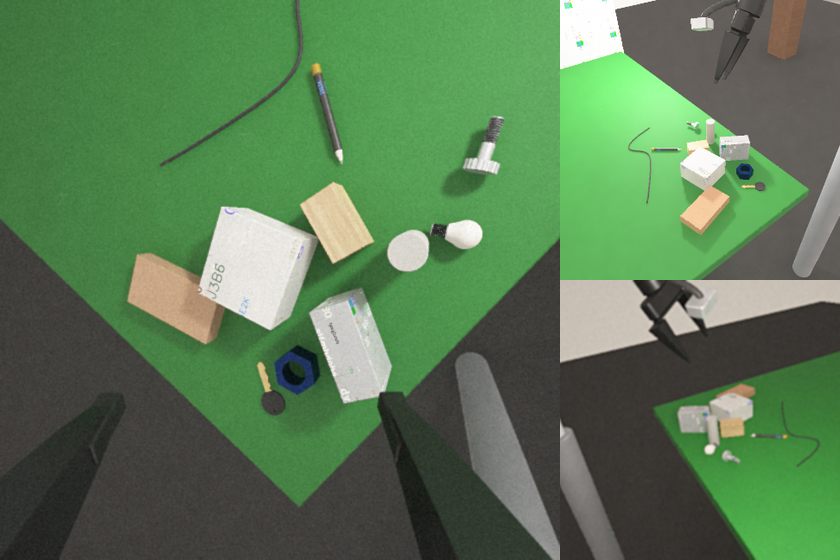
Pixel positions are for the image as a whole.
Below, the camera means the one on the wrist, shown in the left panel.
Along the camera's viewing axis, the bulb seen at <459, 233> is 271 mm out.
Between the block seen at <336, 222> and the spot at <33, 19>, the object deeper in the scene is the spot at <33, 19>.
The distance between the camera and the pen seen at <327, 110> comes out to 307 mm.
